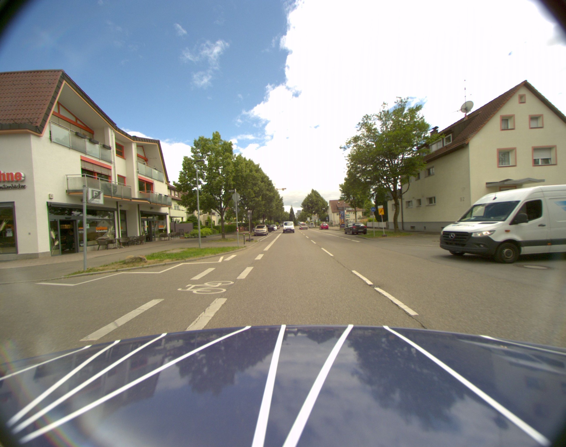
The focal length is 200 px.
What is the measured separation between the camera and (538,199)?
6.61 meters

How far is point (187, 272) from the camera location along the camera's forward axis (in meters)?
7.48

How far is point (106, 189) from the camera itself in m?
13.6

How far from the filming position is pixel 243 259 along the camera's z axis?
9748 mm

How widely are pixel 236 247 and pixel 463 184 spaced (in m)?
18.3

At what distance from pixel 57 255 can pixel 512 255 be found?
2108 cm

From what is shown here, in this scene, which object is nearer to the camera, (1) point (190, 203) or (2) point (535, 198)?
(2) point (535, 198)

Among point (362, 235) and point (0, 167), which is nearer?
point (0, 167)

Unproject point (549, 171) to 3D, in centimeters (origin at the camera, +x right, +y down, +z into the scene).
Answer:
(1977, -405, 1479)

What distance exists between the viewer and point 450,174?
16897 millimetres

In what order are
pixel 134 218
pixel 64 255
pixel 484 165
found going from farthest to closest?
pixel 134 218
pixel 484 165
pixel 64 255

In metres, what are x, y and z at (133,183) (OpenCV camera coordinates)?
(-13.70, -3.84, 18.09)

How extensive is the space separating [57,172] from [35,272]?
279 inches

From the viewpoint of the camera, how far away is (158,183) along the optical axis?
2190 cm

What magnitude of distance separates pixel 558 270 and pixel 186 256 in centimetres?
1405

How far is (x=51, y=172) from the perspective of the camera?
11.4 m

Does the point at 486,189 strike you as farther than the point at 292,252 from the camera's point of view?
Yes

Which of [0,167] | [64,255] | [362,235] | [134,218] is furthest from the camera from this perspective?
[362,235]

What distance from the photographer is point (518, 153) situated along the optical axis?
14.8 m

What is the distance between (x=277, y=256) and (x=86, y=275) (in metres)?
7.52

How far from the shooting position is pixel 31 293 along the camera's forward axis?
565cm

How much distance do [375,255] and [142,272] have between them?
33.1 feet

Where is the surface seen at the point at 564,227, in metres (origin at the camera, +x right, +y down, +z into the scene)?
(9.20, 0.04, 6.52)
